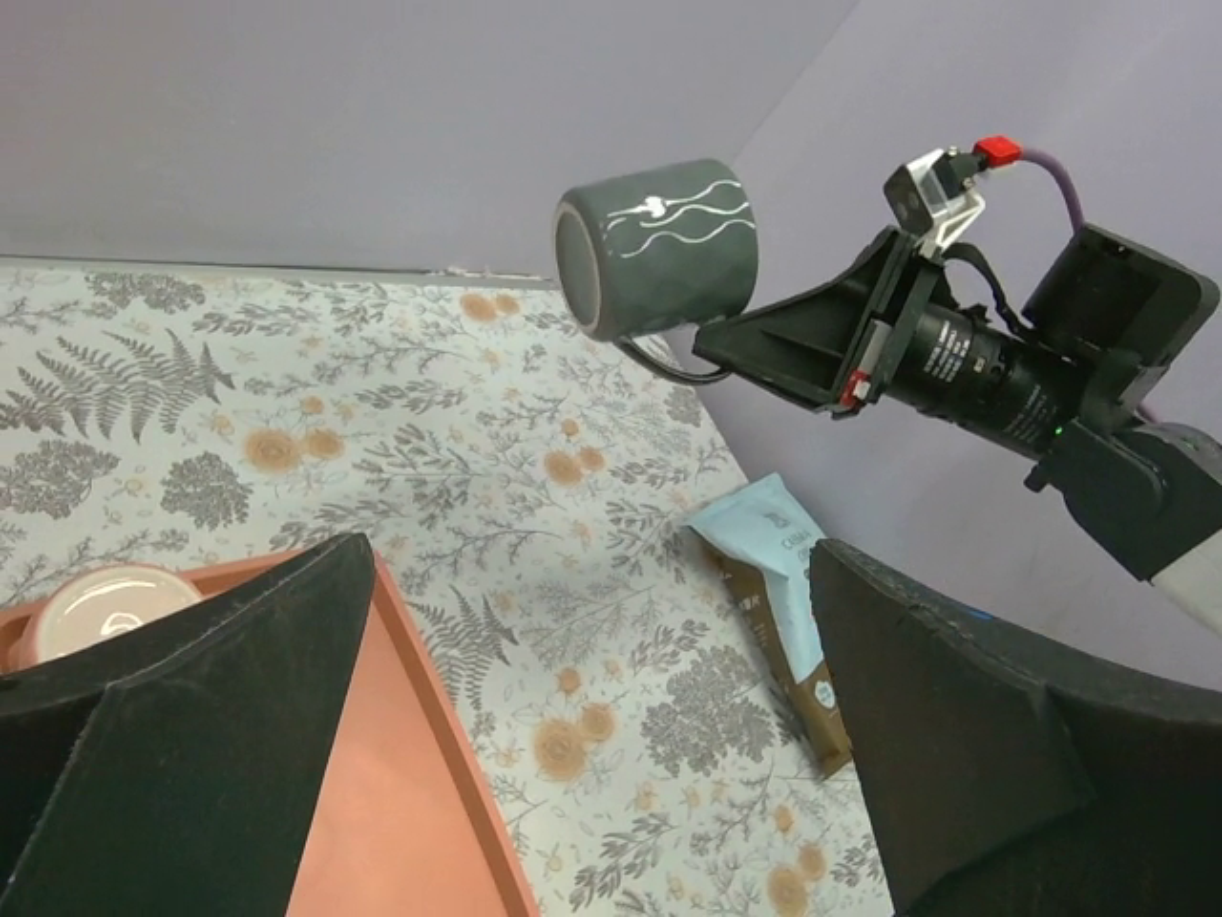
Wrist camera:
For the dark grey mug located at (x=655, y=247), the width is 10.6 centimeters.
The dark grey mug located at (x=655, y=247) appears at a camera distance of 37.3 centimeters.
